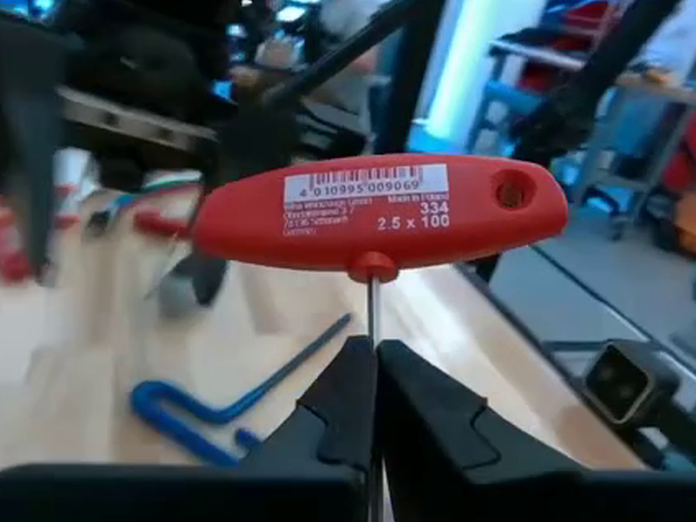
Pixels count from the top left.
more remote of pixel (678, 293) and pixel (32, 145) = pixel (678, 293)
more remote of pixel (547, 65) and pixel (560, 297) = pixel (547, 65)
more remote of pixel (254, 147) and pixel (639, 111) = pixel (639, 111)
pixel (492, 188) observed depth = 0.1 m
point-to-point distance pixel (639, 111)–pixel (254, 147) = 3.6 m
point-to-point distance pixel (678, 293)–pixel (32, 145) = 3.2 m
